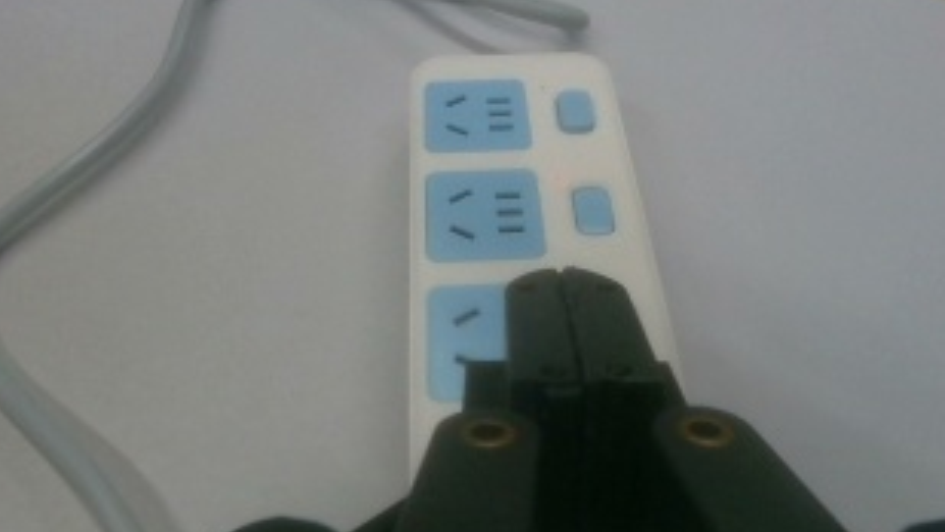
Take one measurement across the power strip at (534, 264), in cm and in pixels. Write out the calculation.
Real size ≈ 6.9 cm
Endpoints: (411, 264), (652, 264)
Size in pixels = 652 - 411 = 241 px
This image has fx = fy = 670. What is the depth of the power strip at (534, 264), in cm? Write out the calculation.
Distance = focal length · real size / size in pixels = 670 · 6.9 / 241 = 19.2 cm
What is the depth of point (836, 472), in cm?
18.9
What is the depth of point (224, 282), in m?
0.217
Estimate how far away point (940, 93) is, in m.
0.277
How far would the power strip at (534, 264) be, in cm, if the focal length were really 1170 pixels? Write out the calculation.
Distance = focal length · real size / size in pixels = 1170 · 6.9 / 241 = 33.5 cm
